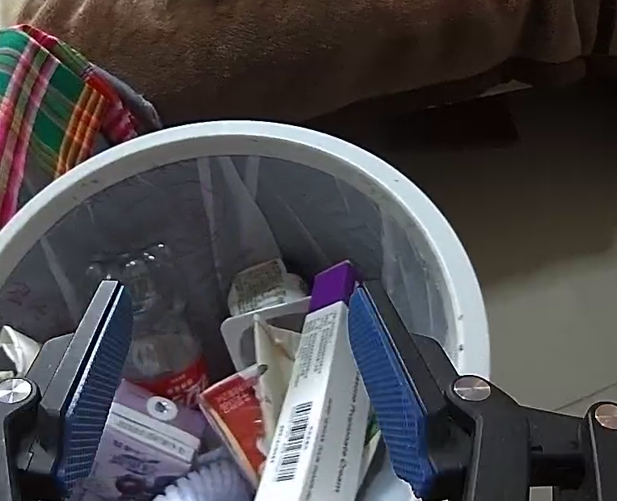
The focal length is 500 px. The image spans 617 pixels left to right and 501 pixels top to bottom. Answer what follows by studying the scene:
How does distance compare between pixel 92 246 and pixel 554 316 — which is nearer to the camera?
pixel 92 246

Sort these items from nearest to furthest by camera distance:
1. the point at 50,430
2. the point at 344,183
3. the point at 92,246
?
the point at 50,430
the point at 344,183
the point at 92,246

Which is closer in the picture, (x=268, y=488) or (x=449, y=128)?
(x=268, y=488)

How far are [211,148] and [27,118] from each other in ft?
0.666

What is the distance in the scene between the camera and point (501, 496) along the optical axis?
0.200 ft

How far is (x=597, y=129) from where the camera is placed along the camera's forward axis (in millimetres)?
849

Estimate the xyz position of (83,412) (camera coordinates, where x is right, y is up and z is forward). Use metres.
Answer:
(-0.038, -0.030, 0.078)

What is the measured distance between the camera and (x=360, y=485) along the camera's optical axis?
0.187 metres

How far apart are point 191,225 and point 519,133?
77.8cm

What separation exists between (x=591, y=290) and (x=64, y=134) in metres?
0.740

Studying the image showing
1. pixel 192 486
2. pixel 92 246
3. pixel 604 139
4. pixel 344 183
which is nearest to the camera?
pixel 192 486

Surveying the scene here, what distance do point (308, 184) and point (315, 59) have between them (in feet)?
0.965

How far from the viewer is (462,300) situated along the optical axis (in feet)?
0.582

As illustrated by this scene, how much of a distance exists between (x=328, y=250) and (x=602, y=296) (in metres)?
0.603

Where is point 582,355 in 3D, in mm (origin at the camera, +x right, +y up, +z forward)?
(400, -165, 637)

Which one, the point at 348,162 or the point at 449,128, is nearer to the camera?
the point at 348,162

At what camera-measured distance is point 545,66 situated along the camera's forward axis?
0.559m

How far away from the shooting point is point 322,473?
166 millimetres

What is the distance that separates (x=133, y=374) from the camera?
0.252m

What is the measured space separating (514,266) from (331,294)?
579 mm

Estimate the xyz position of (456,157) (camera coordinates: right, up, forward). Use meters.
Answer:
(0.268, 0.159, 0.857)

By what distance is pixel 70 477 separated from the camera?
67 millimetres

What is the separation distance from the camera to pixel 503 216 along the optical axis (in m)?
0.779
